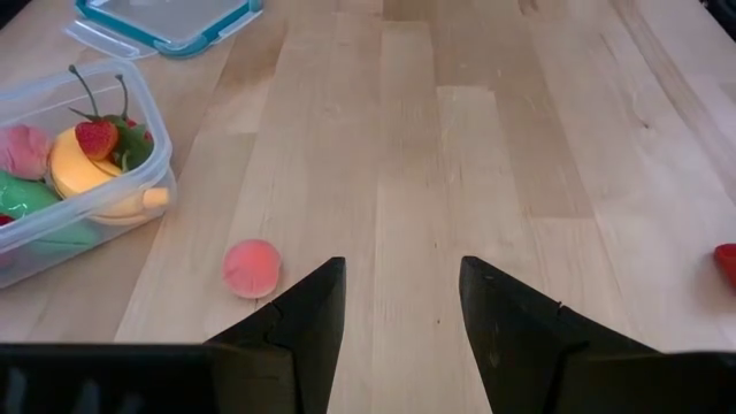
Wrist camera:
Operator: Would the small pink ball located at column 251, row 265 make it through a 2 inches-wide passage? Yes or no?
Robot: Yes.
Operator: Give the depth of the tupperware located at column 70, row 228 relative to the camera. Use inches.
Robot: 8.1
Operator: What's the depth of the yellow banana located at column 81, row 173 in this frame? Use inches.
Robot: 8.8
